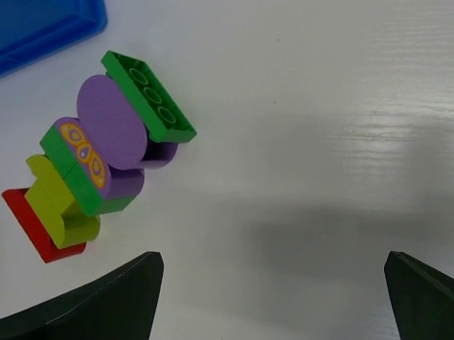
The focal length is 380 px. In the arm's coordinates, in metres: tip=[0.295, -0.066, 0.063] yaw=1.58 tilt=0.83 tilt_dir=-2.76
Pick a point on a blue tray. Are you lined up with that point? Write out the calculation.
Blue tray: at (25, 15)
Going straight down, the gripper lands at: (324, 230)
Error right in the picture: about -0.175 m
Error up in the picture: about 0.131 m
Picture right, in the arm's axes = (cos(yaw), sin(yaw)) = (cos(1.58), sin(1.58)) = (-0.009, 1.000)
Picture up, in the arm's axes = (-sin(yaw), cos(yaw)) = (-1.000, -0.009)
Move = error right * picture right + error up * picture up = -0.175 * (-0.009, 1.000) + 0.131 * (-1.000, -0.009) = (-0.129, -0.176) m
New position = tip + move = (0.295, -0.066) + (-0.129, -0.176) = (0.166, -0.242) m
Distance to move = sqrt((-0.129)^2 + (-0.176)^2) = 0.218 m
Lined up (within 0.02 m)? 0.218 >= 0.02, so no
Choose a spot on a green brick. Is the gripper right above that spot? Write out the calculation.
Green brick: at (168, 124)
Going straight down, the gripper lands at: (324, 230)
Error right in the picture: about -0.090 m
Error up in the picture: about 0.063 m
Picture right, in the arm's axes = (cos(yaw), sin(yaw)) = (cos(1.58), sin(1.58)) = (-0.009, 1.000)
Picture up, in the arm's axes = (-sin(yaw), cos(yaw)) = (-1.000, -0.009)
Move = error right * picture right + error up * picture up = -0.090 * (-0.009, 1.000) + 0.063 * (-1.000, -0.009) = (-0.062, -0.091) m
New position = tip + move = (0.295, -0.066) + (-0.062, -0.091) = (0.233, -0.157) m
Distance to move = sqrt((-0.062)^2 + (-0.091)^2) = 0.110 m
Lined up (within 0.02 m)? 0.110 >= 0.02, so no
